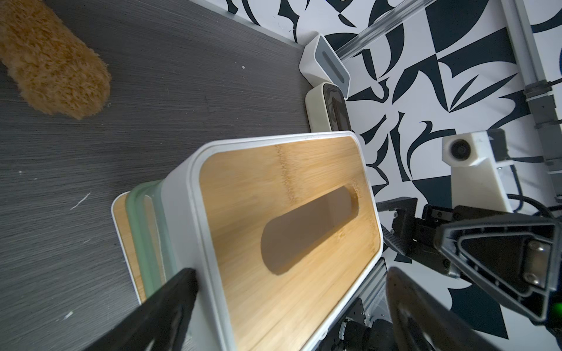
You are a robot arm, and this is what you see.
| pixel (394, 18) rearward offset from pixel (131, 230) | 43 centimeters. |
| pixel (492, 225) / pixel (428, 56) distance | 63 centimeters. |
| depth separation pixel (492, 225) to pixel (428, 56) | 45 centimeters. |
